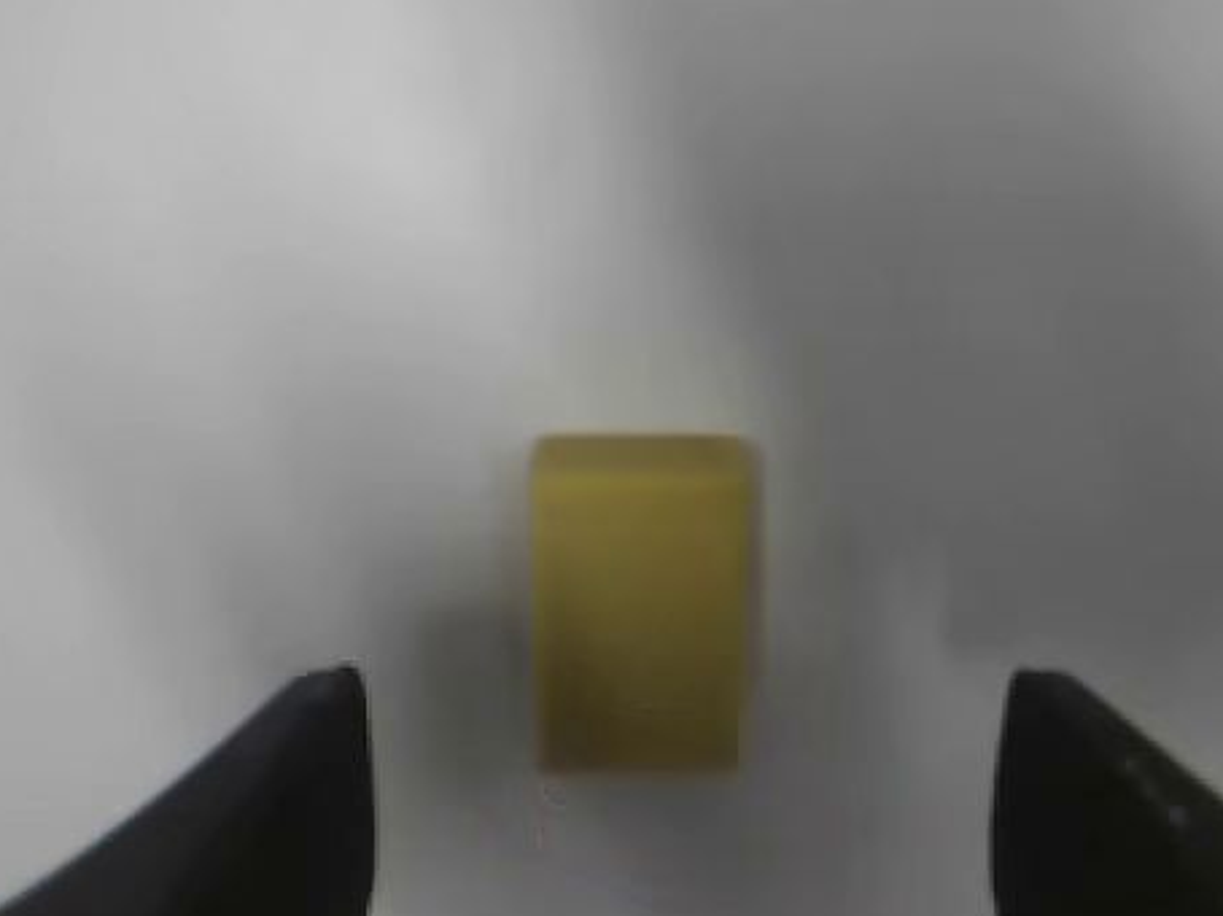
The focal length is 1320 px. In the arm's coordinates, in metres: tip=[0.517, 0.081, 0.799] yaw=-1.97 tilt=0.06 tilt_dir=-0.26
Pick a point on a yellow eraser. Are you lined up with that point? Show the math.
Yellow eraser: at (645, 596)
Spot straight below the gripper: (680, 724)
Gap right in the image ≈ -0.004 m
Gap up in the image ≈ 0.014 m
Image right, in the arm's axes = (cos(yaw), sin(yaw)) = (cos(-1.97), sin(-1.97)) = (-0.389, -0.921)
Image up, in the arm's axes = (-sin(yaw), cos(yaw)) = (0.921, -0.389)
Move = gap right · image right + gap up · image up = -0.004 · (-0.389, -0.921) + 0.014 · (0.921, -0.389) = (0.014, -0.002) m
Target = tip + move = (0.517, 0.081) + (0.014, -0.002) = (0.531, 0.079) m
Length of the move = √(0.014² + (-0.002)²) = 0.014 m
Lined up (within 0.02 m)? 0.014 < 0.02, so yes
